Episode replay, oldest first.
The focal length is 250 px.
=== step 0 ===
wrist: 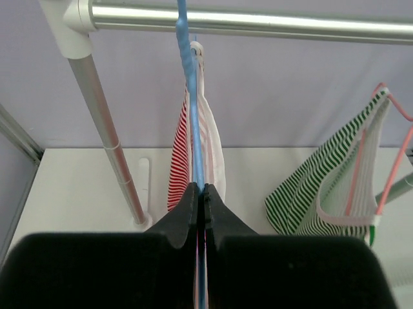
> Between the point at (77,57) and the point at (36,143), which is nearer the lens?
point at (77,57)
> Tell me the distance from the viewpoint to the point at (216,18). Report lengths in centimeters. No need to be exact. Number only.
21
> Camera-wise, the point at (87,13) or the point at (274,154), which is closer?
point at (87,13)
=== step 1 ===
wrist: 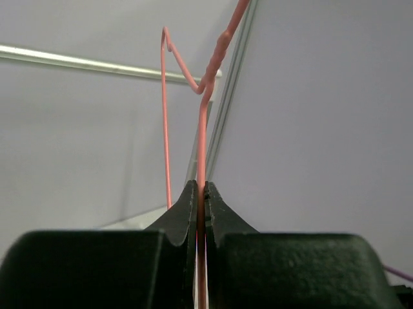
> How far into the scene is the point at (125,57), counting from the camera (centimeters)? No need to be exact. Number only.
60
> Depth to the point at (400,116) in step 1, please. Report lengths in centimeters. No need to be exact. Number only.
61
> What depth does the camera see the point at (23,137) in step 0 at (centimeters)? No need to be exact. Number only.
66
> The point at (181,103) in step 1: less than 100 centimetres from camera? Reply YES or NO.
YES
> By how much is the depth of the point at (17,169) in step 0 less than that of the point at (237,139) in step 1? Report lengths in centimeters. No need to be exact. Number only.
28
